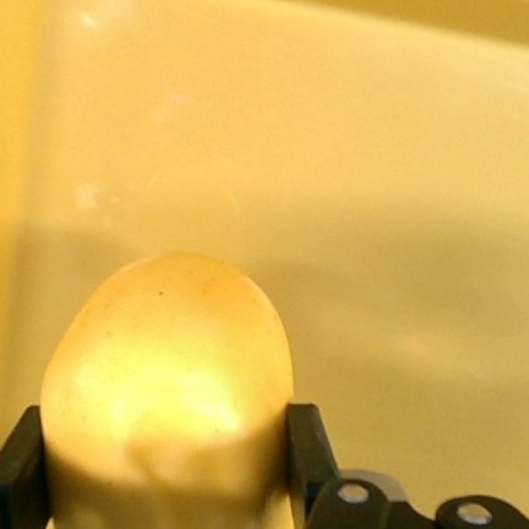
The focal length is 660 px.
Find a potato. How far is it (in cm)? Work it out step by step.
Position in the image: (166, 392)
Edges: (44, 435), (284, 435)
Size in the image = 284 − 44 = 240 px
Actual size ≈ 5.3 cm
Distance = focal length × actual size / size in the image = 660 × 5.3 / 240 = 14.6 cm
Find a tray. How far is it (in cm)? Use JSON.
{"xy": [467, 144], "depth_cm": 21.9}
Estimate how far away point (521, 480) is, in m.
0.25
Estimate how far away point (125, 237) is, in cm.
22.1
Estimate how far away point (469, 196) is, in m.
0.22
